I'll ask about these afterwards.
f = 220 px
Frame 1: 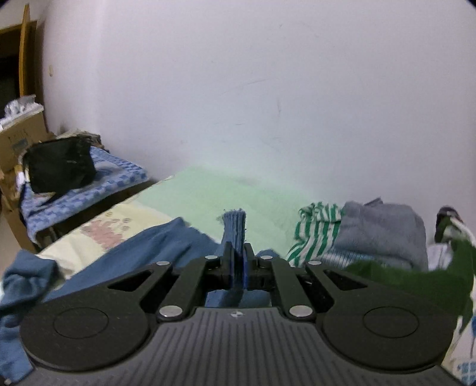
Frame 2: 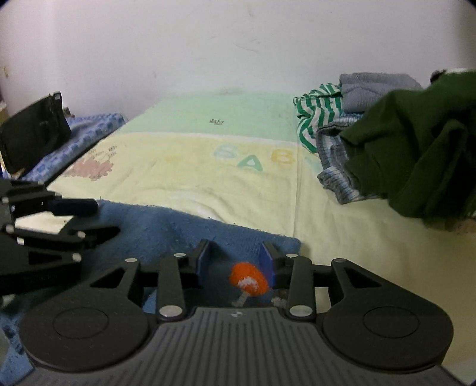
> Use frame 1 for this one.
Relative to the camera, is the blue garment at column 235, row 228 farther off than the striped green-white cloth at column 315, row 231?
No
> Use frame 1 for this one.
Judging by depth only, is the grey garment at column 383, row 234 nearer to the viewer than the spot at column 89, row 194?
Yes
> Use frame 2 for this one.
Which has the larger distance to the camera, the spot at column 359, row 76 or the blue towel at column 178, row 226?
The spot at column 359, row 76.
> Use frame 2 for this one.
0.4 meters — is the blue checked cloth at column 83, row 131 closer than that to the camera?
No
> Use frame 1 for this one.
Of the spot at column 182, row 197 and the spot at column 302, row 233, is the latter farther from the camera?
No
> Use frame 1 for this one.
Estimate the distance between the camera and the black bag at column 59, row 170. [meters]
Around 0.518 meters.
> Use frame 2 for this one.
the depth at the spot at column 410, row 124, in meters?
It's roughly 0.171 meters from the lens.
